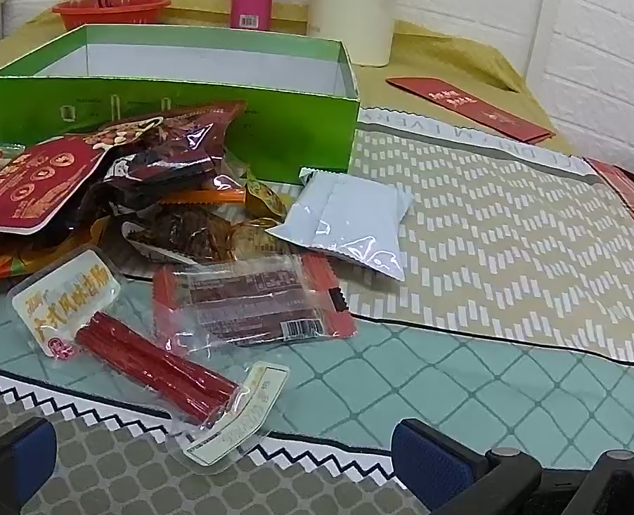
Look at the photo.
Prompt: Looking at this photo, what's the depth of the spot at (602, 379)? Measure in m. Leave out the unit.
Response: 0.256

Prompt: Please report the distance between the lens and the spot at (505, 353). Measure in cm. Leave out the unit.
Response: 26.0

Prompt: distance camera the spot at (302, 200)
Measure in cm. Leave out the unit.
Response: 30.7

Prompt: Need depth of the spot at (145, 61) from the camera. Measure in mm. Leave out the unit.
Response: 514

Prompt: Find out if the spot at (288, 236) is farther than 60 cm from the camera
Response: Nope

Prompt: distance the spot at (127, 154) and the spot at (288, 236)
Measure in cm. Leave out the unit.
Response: 9.7

